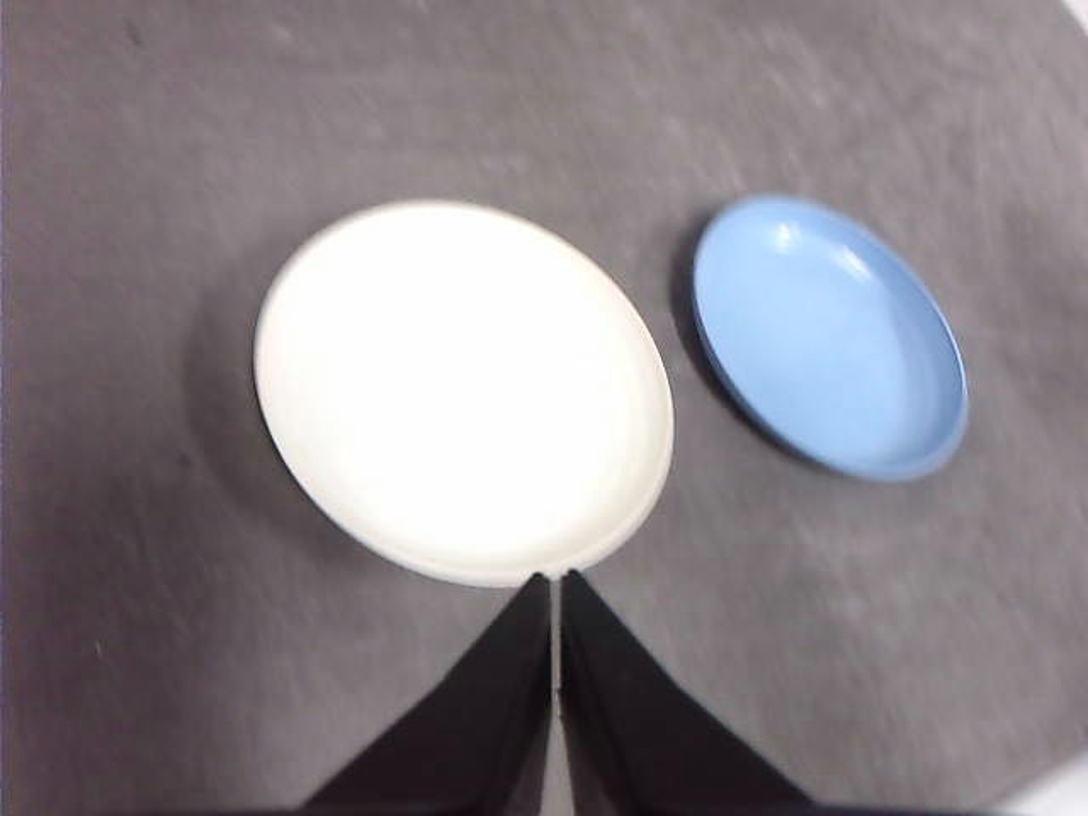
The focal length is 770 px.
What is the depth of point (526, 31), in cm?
53.3
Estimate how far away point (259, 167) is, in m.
0.401
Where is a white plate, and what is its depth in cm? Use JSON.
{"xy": [461, 388], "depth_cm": 38.8}
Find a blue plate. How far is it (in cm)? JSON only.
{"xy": [830, 334], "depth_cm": 50.7}
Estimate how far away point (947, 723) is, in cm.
40.9
